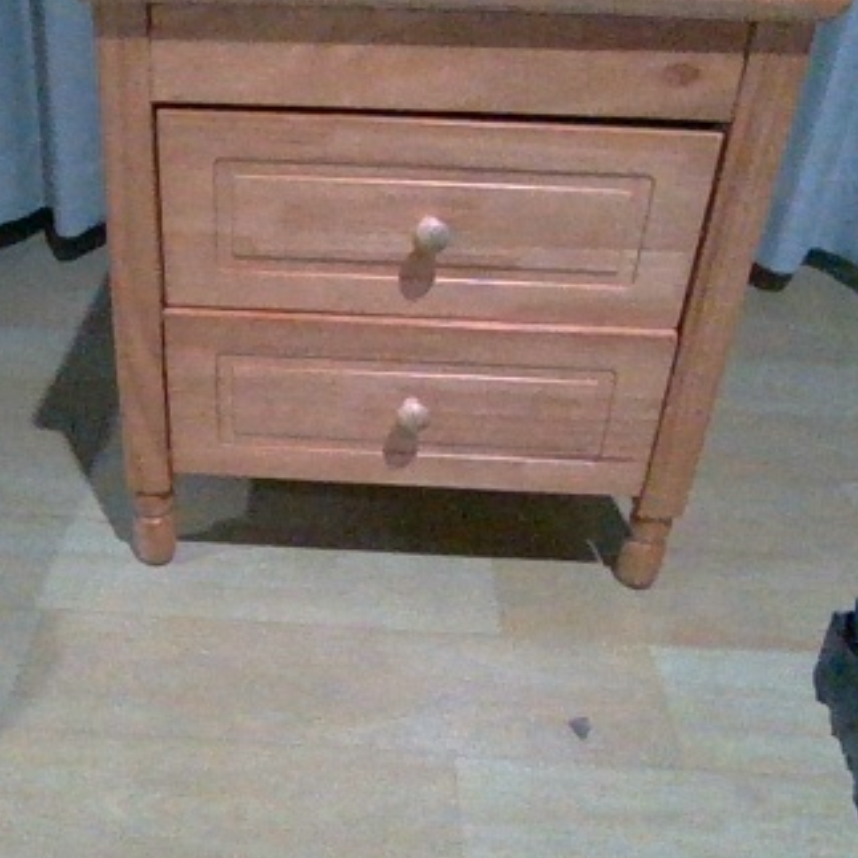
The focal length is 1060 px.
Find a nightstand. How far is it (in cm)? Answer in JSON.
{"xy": [439, 176], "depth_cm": 70.1}
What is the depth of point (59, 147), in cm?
125.2
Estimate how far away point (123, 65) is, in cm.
66.7
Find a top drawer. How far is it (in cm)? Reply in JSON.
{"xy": [333, 57], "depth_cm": 65.7}
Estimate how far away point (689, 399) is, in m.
0.765
